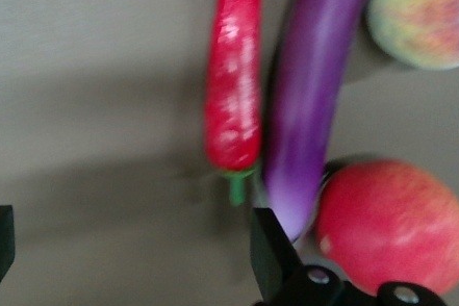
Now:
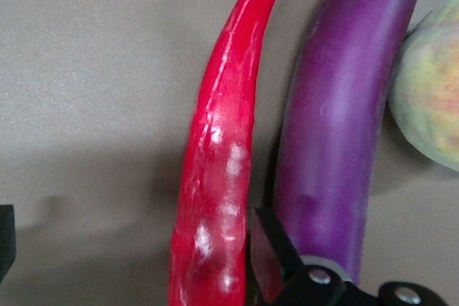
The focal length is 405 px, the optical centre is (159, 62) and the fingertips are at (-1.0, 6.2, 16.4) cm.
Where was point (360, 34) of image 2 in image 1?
out of view
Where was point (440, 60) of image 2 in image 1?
out of view
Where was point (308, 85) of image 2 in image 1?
[304, 13]
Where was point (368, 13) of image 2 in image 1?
out of view
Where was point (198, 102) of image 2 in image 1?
[216, 12]
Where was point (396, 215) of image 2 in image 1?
[361, 96]
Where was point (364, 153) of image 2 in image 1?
[340, 62]
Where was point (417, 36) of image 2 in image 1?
out of view
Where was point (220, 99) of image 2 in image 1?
[233, 8]
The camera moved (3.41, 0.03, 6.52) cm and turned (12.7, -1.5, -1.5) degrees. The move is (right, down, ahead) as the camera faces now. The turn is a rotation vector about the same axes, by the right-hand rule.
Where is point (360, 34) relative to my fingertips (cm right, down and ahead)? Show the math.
Match in image 1: out of view, so can't triangulate
Depth ≈ 16.5 cm
Right of the camera = (x - centre x) · depth / focal length = (360 - 159) · 16.5 / 405 = 8.2 cm
Down from the camera = (y - centre y) · depth / focal length = (34 - 62) · 16.5 / 405 = -1.1 cm
From the fingertips = (right, down, depth) - fingertips = (8.2, -1.1, 16.5) - (-1.0, 6.2, 16.4) = (9.2, -7.3, 0.1) cm
Between the fingers? no
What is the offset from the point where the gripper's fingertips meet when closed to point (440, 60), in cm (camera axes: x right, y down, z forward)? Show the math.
Match in image 1: out of view, so can't triangulate
Depth ≈ 15.2 cm
Right of the camera ≈ 10.7 cm
Down from the camera ≈ -0.1 cm
From the fingertips = (right, down, depth) - fingertips = (10.7, -0.1, 15.2) - (-1.0, 6.2, 16.4) = (11.7, -6.3, -1.2) cm
Between the fingers? no
